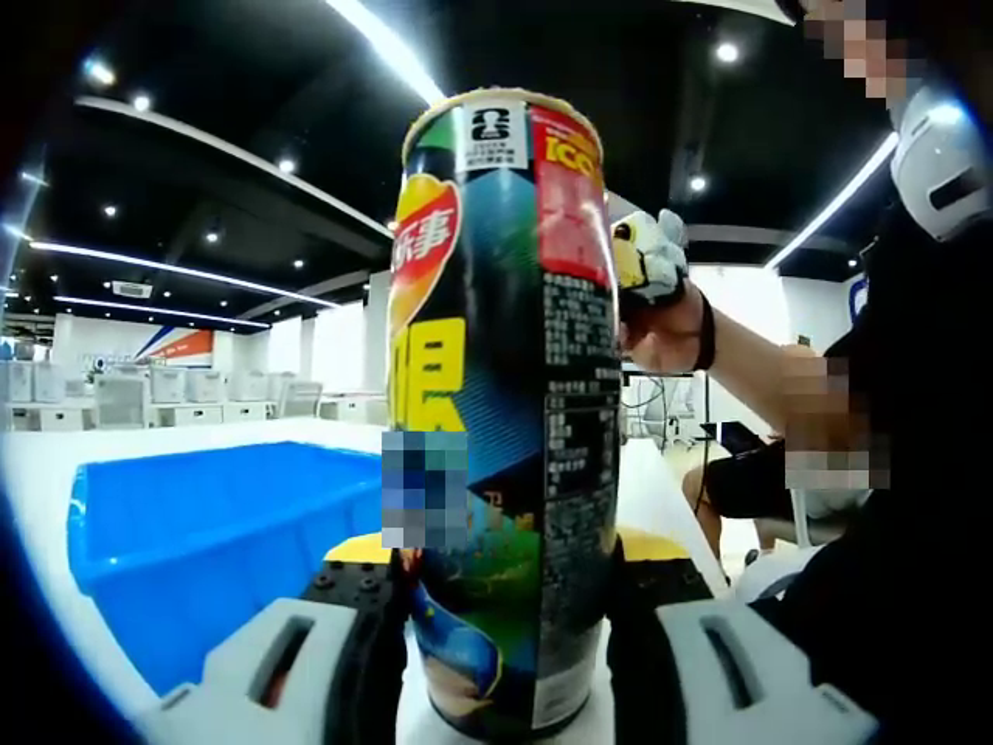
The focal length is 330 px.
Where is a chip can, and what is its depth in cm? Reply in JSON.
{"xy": [506, 404], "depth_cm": 6.0}
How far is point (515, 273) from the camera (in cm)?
6.1
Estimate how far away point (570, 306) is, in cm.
6.3
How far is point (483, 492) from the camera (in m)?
0.060
